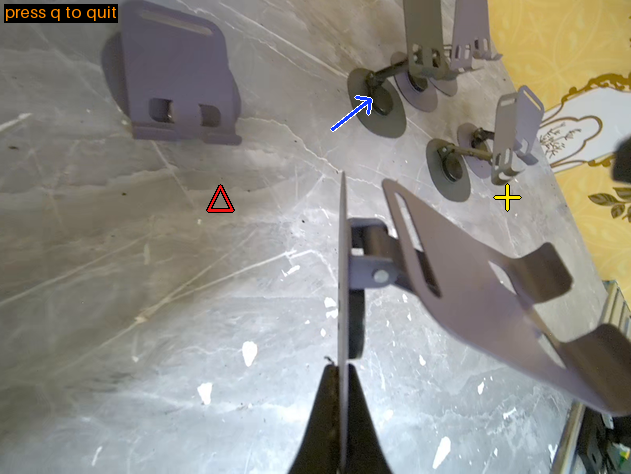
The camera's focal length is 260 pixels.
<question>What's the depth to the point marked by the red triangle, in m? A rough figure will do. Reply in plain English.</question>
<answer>About 0.19 m from the camera.</answer>
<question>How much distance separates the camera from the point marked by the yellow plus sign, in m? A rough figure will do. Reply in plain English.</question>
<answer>About 0.39 m from the camera.</answer>
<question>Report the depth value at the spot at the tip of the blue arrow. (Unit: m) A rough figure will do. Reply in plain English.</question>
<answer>0.28 m or so.</answer>
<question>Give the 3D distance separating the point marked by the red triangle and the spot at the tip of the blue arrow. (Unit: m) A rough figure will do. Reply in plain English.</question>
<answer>Roughly 0.20 m.</answer>
